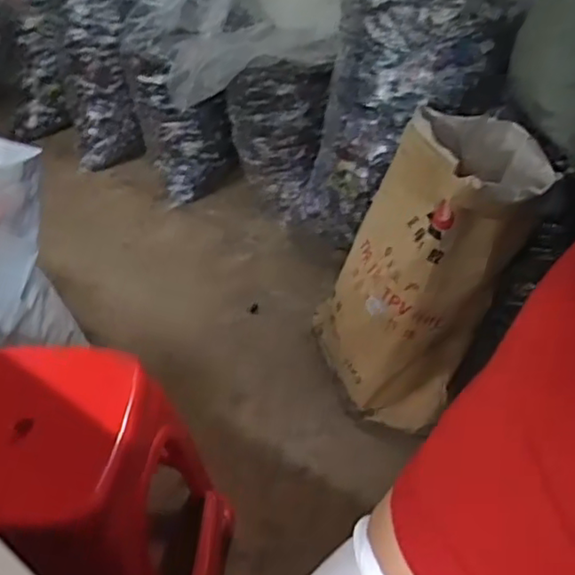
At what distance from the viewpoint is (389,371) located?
4.114 feet

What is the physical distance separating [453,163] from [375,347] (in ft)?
1.181

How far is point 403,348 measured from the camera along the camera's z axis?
122.6 centimetres

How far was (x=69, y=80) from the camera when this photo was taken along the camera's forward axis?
7.258 ft

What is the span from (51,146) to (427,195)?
1451 millimetres

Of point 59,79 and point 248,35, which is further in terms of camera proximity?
point 59,79

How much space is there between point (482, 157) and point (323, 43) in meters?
0.663

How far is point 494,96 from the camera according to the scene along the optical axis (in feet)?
4.697

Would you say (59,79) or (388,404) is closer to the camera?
(388,404)

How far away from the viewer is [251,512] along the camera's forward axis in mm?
1229

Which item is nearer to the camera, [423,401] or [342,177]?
[423,401]

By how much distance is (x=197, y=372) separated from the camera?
4.550ft

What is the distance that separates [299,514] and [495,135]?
0.818 metres

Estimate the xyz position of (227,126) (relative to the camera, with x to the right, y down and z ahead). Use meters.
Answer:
(-0.173, -0.465, 1.888)

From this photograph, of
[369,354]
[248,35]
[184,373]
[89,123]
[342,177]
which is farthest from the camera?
[89,123]

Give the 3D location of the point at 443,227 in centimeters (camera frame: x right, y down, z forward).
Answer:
(25.8, -10.0, 109.6)

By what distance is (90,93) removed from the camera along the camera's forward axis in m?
2.040

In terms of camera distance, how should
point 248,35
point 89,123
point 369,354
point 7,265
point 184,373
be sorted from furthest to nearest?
point 89,123 > point 248,35 > point 184,373 > point 369,354 > point 7,265

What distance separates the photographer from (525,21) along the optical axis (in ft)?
4.583

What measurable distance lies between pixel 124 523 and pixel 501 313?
3.124ft

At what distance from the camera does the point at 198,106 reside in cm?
182.7

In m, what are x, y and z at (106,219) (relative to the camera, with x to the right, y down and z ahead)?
(-0.522, -0.197, 1.853)

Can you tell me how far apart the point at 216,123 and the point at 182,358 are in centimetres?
78.9
